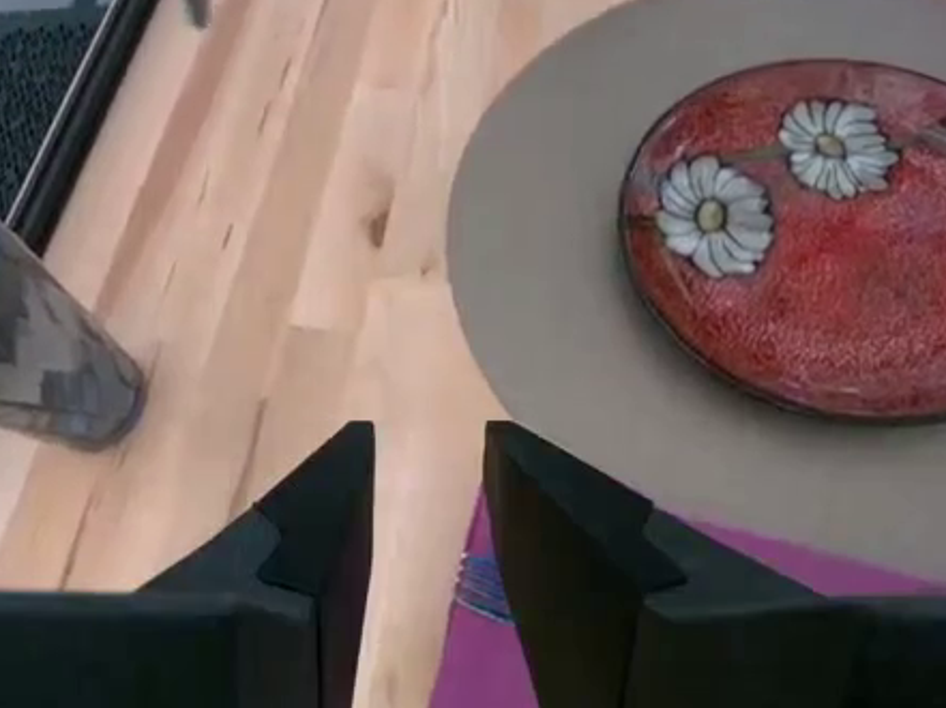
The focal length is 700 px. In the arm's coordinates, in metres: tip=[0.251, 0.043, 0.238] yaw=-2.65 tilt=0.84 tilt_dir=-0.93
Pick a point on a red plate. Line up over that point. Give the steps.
Red plate: at (835, 204)
Going straight down, the gripper lands at: (482, 610)
Gap right in the image ≈ 0.200 m
Gap up in the image ≈ 0.193 m
Image right, in the arm's axes = (cos(yaw), sin(yaw)) = (cos(-2.65), sin(-2.65)) = (-0.882, -0.472)
Image up, in the arm's axes = (-sin(yaw), cos(yaw)) = (0.472, -0.882)
Move = gap right · image right + gap up · image up = 0.200 · (-0.882, -0.472) + 0.193 · (0.472, -0.882) = (-0.085, -0.265) m
Goal = tip + move = (0.251, 0.043) + (-0.085, -0.265) = (0.166, -0.222) m
Length of the move = √((-0.085)² + (-0.265)²) = 0.278 m
Lined up before the move (within 0.02 m)? 0.278 ≥ 0.02, so no
